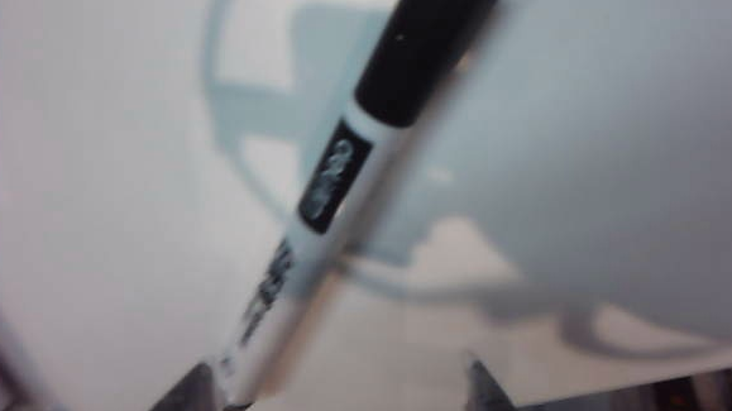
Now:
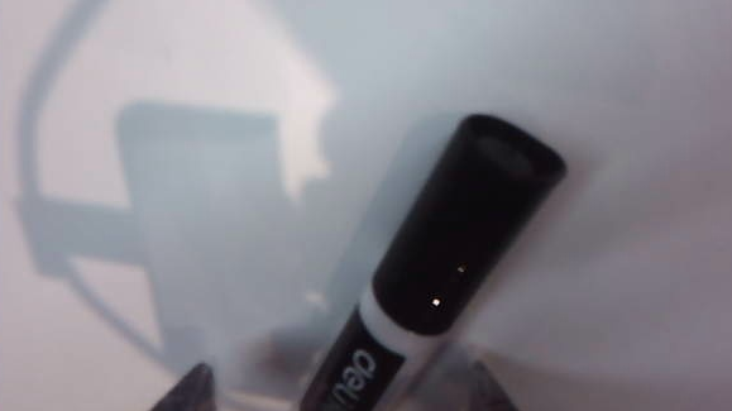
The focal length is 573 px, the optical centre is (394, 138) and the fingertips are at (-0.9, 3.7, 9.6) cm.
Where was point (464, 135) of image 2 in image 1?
out of view
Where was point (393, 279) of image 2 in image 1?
[369, 82]
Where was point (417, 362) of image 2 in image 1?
[385, 148]
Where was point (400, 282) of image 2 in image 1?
[372, 83]
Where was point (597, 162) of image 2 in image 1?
[524, 0]
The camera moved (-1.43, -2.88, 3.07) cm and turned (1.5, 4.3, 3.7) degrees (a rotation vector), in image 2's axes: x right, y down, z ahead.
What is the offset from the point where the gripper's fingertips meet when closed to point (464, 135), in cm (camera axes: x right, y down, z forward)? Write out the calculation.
Same point in image 1: out of view, so can't triangulate
Depth ≈ 7.9 cm
Right of the camera = (x − centre x) × depth / focal length = (464 − 394) × 7.9 / 573 = 1.0 cm
Down from the camera = (y − centre y) × depth / focal length = (135 − 138) × 7.9 / 573 = 0.0 cm
From the fingertips = (right, down, depth) − fingertips = (1.0, 0.0, 7.9) − (-0.9, 3.7, 9.6) = (1.9, -3.7, -1.7) cm
Would the fingertips close on that exact spot? no
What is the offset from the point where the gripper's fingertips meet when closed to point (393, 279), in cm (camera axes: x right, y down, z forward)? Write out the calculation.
Same point in image 1: (369, 82)
Lens distortion: small
Without the rotation = (369, 82) rotated by (-1.5, -4.3, -3.7) degrees = (323, 100)
Shift in y = 100 − 279 = -179 px
Pixels from centre = 100 − 138 = -38 px
Depth = (focal length × move down − pixels from centre × move ahead) / shift = (573 × (-2.88) − (-38) × 3.07) / (-179) = (-1650.24 − (-116.66)) / (-179) = -1533.58 / (-179) = 8.6 cm
Right of the camera = (x − centre x) × depth / focal length = (393 − 394) × 8.6 / 573 = 0.0 cm
Down from the camera = (y − centre y) × depth / focal length = (279 − 138) × 8.6 / 573 = 2.1 cm
From the fingertips = (right, down, depth) − fingertips = (0.0, 2.1, 8.6) − (-0.9, 3.7, 9.6) = (0.9, -1.6, -1.0) cm
Would the fingertips close on that exact spot? no
